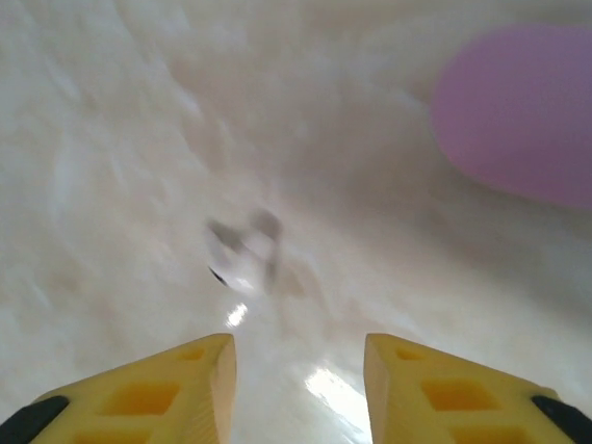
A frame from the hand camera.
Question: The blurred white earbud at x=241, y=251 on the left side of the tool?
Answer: yes

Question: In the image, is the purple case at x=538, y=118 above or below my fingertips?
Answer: above

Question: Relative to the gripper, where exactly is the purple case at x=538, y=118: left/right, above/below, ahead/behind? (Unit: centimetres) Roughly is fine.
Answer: 6 centimeters right; 5 centimeters up; 3 centimeters forward

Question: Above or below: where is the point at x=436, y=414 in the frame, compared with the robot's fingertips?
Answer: below

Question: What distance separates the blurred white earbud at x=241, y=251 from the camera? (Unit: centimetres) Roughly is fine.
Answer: approximately 16 centimeters

